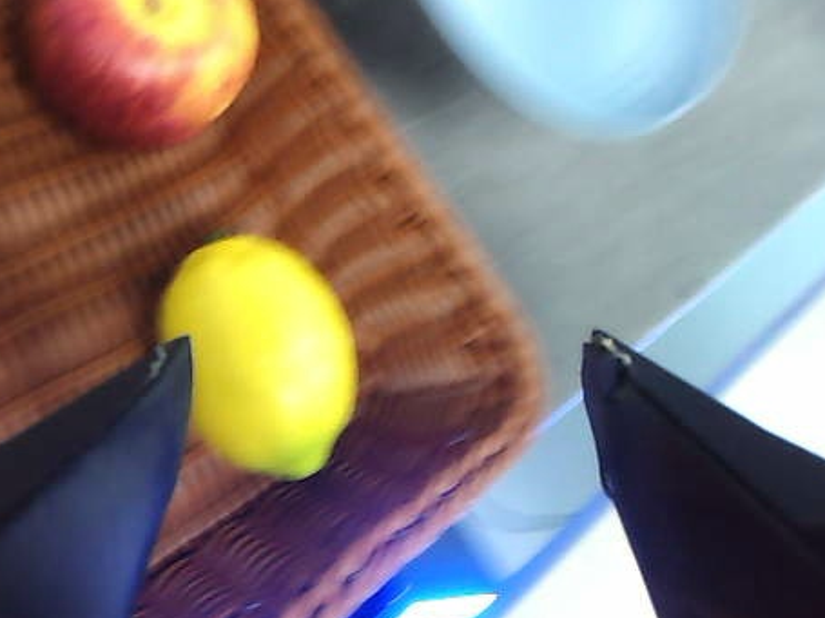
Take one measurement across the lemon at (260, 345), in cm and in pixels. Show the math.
Real span ≈ 7.9 cm
Edge pixels: (220, 240), (309, 473)
Apparent span = √((309 − 220)² + (473 − 240)²) = 249 px
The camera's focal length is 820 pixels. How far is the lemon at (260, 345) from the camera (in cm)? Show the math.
Depth = focal length × real span ÷ apparent span = 820 × 7.9 ÷ 249 = 26.0 cm
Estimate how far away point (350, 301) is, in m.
0.317
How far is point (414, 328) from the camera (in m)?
0.306
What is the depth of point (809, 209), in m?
0.485
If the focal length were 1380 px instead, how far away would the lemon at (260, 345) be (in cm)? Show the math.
Depth = focal length × real span ÷ apparent span = 1380 × 7.9 ÷ 249 = 43.8 cm
